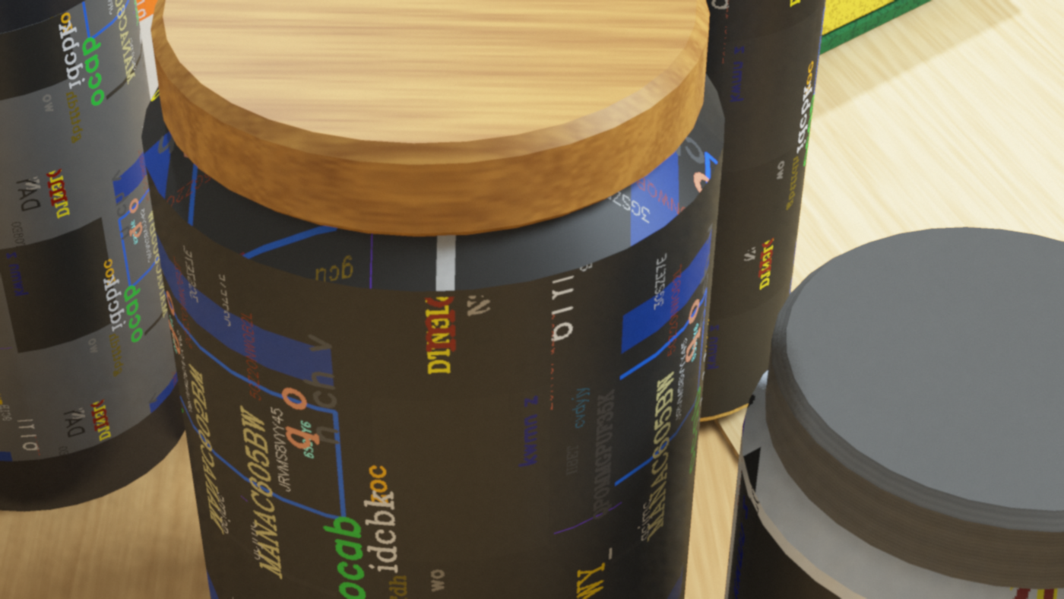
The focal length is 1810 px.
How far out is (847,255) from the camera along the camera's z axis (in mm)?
284

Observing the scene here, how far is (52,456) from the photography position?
38.2cm

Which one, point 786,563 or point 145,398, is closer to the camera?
point 786,563

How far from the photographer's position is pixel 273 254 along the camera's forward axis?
246 millimetres

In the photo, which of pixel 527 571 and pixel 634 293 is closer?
pixel 634 293

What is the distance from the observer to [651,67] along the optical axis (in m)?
0.249

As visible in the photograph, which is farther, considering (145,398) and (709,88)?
(145,398)

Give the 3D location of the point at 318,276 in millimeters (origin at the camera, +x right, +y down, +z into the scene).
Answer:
(-29, -3, 244)

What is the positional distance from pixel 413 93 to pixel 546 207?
2.3 cm

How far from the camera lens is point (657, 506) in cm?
29.2

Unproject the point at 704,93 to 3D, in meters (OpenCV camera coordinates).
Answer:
(0.026, -0.031, 0.276)

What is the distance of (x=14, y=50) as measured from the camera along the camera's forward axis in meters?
0.325

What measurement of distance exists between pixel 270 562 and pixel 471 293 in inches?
2.74

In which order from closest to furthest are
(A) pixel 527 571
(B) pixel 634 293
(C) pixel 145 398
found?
(B) pixel 634 293 < (A) pixel 527 571 < (C) pixel 145 398

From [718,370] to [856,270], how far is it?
0.120 metres

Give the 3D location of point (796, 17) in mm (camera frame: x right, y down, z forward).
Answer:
(51, -55, 350)

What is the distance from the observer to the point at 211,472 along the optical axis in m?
0.288

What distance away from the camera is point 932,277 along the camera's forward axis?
11.00 inches

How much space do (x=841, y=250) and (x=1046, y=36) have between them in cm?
13.4

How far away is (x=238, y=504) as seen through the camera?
28.5 cm

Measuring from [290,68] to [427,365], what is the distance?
0.147 ft

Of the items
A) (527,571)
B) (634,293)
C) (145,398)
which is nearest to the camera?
(634,293)

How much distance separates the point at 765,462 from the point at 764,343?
0.434 ft
